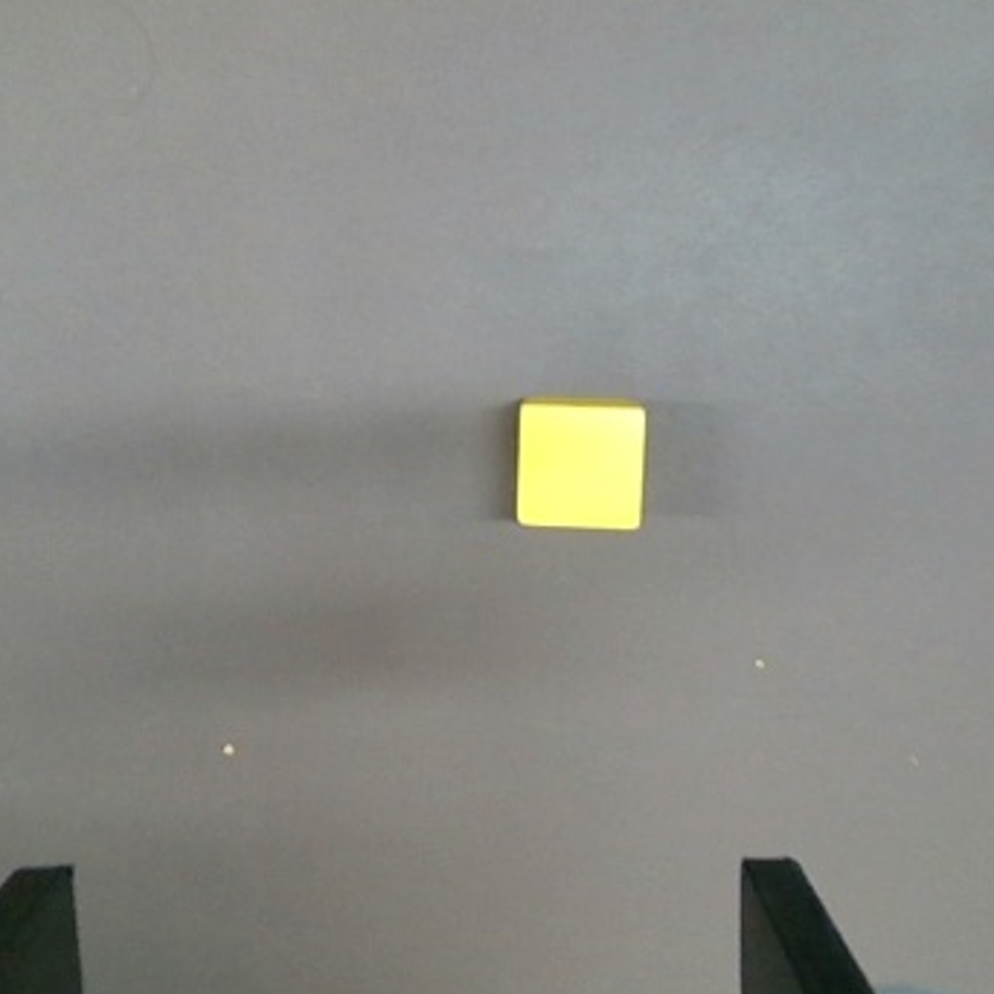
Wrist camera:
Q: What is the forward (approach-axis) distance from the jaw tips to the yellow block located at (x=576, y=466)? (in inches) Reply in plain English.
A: For the fingertips to be even with the yellow block located at (x=576, y=466), the arm must advance 11.6in.
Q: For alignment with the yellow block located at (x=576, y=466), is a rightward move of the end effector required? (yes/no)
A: Yes
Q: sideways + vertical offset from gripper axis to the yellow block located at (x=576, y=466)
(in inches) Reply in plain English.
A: In the tool frame, pointing the fingers straight at the yellow block located at (x=576, y=466) calls for a shift of 2.0in right and 1.1in up.
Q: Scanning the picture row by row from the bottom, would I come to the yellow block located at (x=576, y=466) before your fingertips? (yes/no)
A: No.
